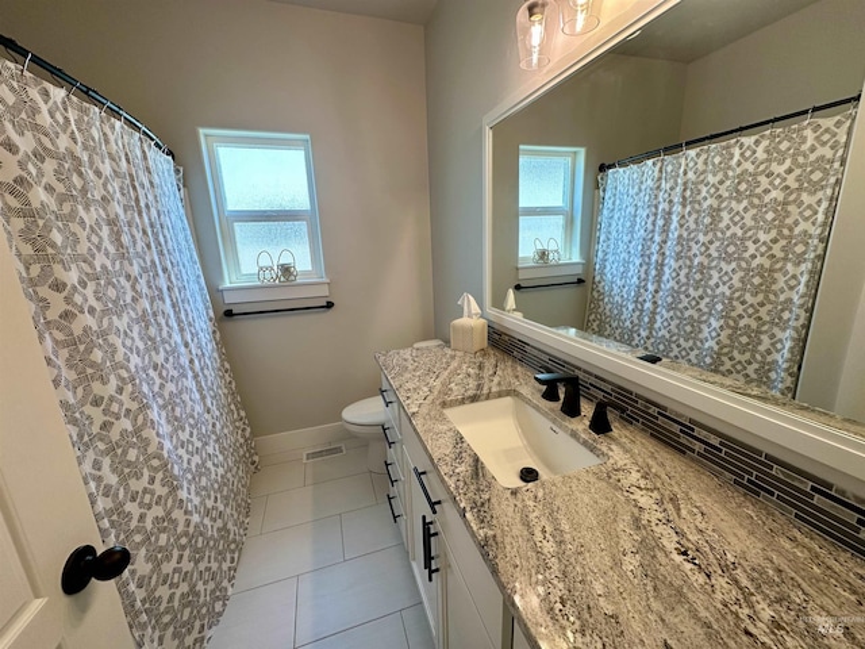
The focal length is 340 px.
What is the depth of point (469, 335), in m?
1.691
